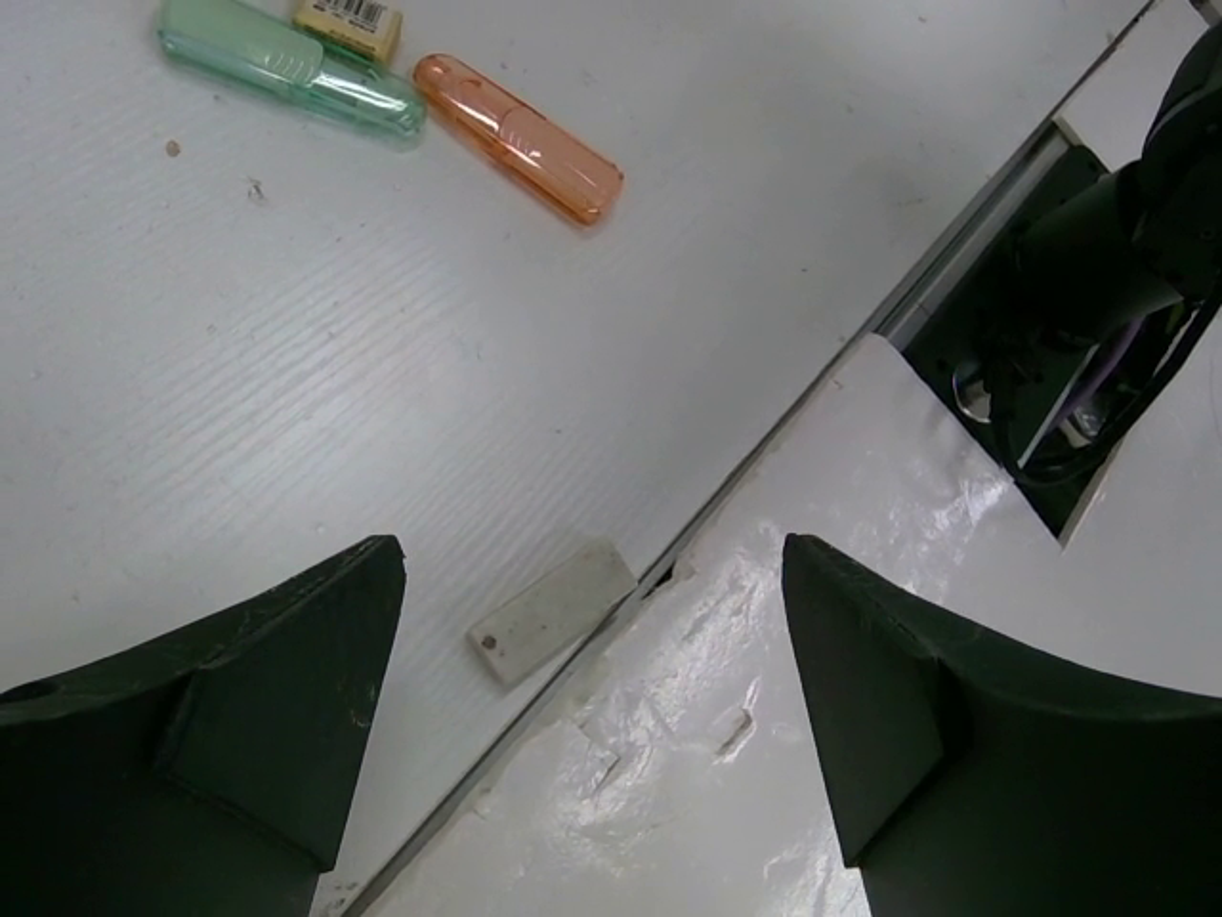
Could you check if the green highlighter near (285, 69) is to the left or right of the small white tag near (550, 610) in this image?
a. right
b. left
b
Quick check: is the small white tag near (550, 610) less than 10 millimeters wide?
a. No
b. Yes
a
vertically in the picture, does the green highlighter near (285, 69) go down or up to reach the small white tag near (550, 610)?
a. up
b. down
b
